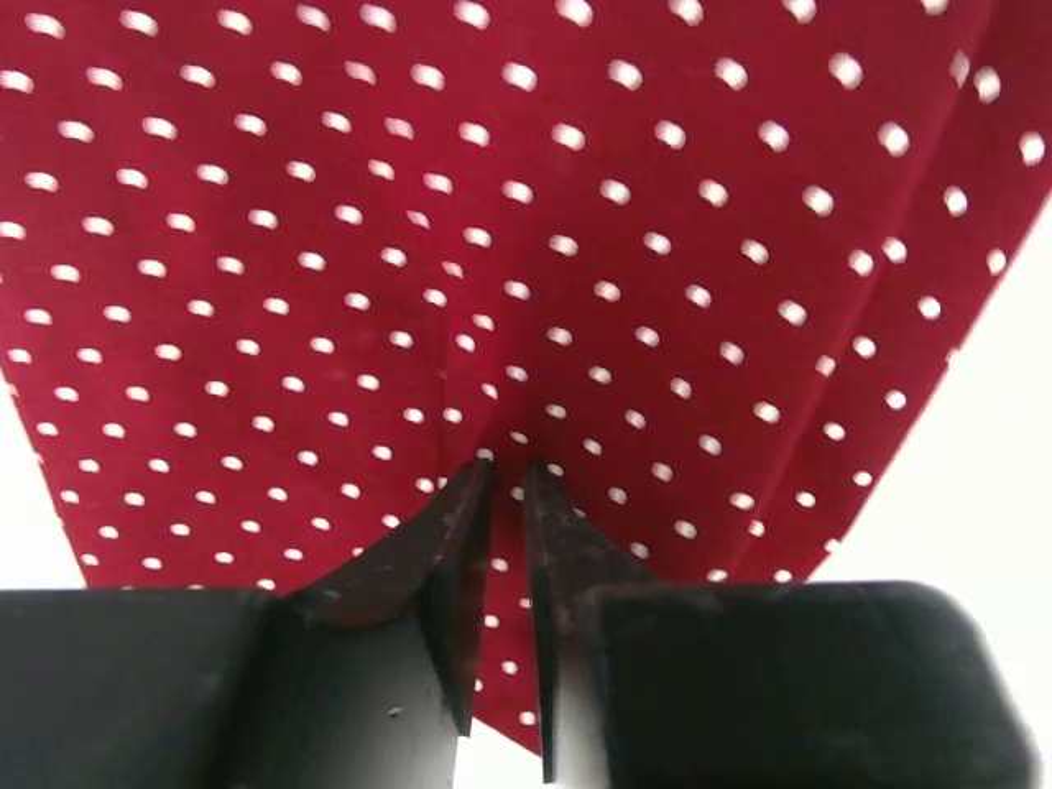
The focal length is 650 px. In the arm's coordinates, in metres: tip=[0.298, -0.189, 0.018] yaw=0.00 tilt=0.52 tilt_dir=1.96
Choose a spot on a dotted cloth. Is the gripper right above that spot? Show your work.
Dotted cloth: at (674, 250)
Spot straight below the gripper: (505, 473)
Offset right in the picture: about 0.035 m
Offset up in the picture: about 0.053 m
Picture right, in the arm's axes = (cos(yaw), sin(yaw)) = (cos(0.00), sin(0.00)) = (1.000, 0.000)
Picture up, in the arm's axes = (-sin(yaw), cos(yaw)) = (0.000, 1.000)
Move = offset right * picture right + offset up * picture up = 0.035 * (1.000, 0.000) + 0.053 * (0.000, 1.000) = (0.035, 0.053) m
New position = tip + move = (0.298, -0.189) + (0.035, 0.053) = (0.333, -0.136) m
Distance to move = sqrt(0.035^2 + 0.053^2) = 0.064 m
Lined up (within 0.02 m)? 0.064 >= 0.02, so no
